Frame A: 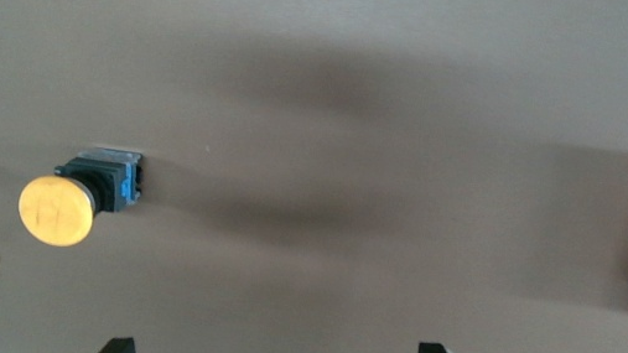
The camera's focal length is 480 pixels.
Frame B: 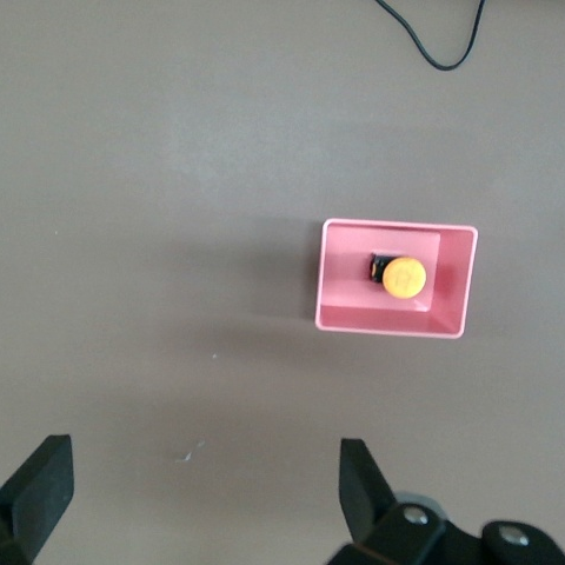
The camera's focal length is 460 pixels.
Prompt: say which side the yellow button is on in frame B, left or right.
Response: Right

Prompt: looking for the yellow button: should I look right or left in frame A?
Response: Left

